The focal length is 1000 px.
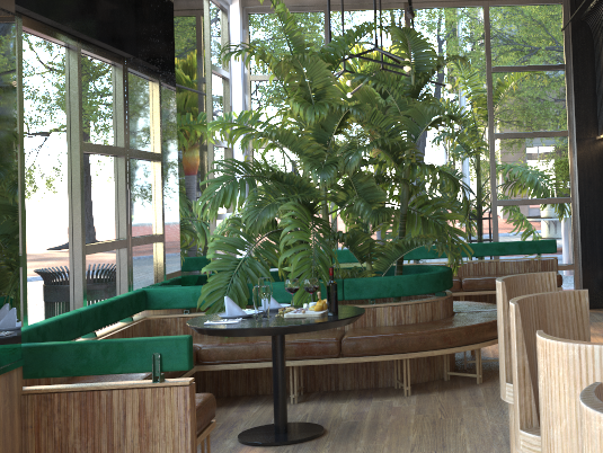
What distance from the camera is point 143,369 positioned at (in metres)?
5.12

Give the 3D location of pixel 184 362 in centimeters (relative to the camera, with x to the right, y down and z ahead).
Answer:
(-54, 64, 509)

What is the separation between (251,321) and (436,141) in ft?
20.5

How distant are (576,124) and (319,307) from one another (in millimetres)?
6258

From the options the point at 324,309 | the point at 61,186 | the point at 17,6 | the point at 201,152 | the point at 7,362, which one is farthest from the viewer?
the point at 201,152

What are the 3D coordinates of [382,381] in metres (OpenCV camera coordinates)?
(0.63, 1.19, 7.85)

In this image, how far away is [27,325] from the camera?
6248 mm

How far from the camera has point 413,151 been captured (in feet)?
27.9

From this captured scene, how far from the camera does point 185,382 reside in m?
5.06

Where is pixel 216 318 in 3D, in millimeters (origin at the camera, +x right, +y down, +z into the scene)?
(-508, 568, 6593)

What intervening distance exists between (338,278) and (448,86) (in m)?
3.62

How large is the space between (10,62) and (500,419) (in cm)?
361

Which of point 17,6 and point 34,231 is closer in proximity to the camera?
point 17,6

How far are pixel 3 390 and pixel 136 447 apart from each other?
65 cm

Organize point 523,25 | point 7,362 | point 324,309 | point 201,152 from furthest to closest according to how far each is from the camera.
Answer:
1. point 523,25
2. point 201,152
3. point 324,309
4. point 7,362

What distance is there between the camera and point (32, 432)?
5.17m

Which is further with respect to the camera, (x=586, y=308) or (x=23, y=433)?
(x=23, y=433)

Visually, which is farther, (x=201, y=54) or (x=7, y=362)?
(x=201, y=54)

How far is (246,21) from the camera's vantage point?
12.2 m

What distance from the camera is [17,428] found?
5.12 meters

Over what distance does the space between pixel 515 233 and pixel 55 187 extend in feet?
21.5

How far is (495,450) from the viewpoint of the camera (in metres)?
5.73

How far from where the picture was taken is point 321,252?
7.83 meters
